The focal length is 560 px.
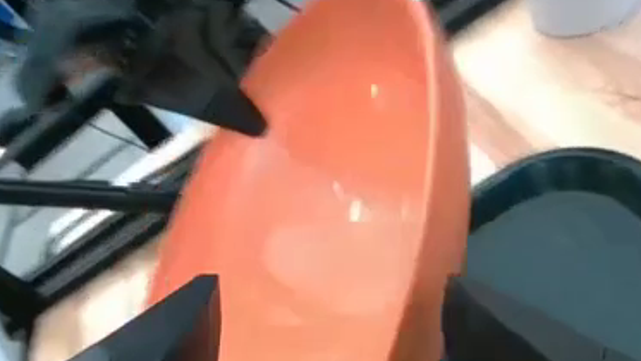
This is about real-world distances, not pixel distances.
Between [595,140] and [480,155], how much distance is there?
3.28 inches

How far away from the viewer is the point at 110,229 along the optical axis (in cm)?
65.0

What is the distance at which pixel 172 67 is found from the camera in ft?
0.96

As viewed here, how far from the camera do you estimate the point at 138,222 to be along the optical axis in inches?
24.97

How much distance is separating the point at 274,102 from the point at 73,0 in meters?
0.11

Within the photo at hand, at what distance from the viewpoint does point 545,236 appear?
14.83 inches

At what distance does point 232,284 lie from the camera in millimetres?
275

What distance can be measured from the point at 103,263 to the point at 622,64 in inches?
21.98

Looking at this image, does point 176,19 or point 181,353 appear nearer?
point 181,353

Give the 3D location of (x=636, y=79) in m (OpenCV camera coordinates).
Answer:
(0.237, -0.075, 0.437)

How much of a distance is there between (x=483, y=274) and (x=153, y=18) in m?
0.26

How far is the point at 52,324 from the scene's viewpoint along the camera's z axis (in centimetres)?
62.5

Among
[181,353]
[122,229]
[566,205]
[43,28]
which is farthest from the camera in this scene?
[122,229]

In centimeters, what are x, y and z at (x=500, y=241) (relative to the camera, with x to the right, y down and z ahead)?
(12.3, 4.3, 39.0)

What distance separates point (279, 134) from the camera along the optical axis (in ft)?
0.97

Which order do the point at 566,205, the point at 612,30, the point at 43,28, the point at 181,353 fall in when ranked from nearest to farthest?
the point at 181,353, the point at 43,28, the point at 566,205, the point at 612,30

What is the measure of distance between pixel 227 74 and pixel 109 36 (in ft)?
0.22

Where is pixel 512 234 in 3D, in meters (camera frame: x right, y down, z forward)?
(0.131, 0.038, 0.390)

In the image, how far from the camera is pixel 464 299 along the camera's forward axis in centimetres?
9.5

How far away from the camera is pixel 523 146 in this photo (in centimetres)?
45.0

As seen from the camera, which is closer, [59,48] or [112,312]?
[59,48]

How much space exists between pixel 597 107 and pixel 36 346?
620 mm

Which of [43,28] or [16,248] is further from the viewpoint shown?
[16,248]
